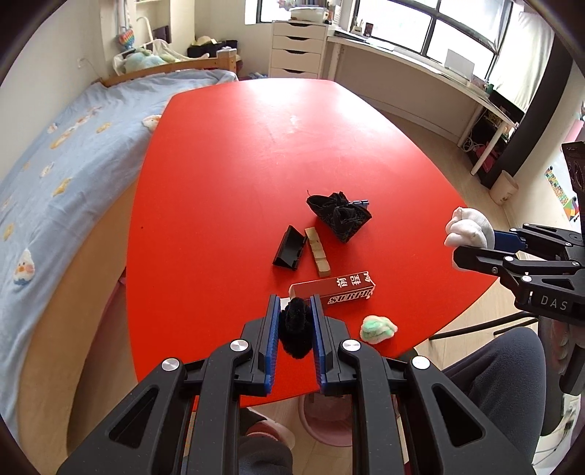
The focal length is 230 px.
### What's the distance from my viewpoint to the wood strip @ 317,251? A rough figure will do.
Around 9 inches.

### How far does the red box @ 335,291 lie from the point of view of this shot? A rough figure will do.
The camera is 8 inches from the red box @ 335,291.

### Can you tell how far the red table @ 238,175 is from the camera? A rough figure will do.
I'd say 11 inches.

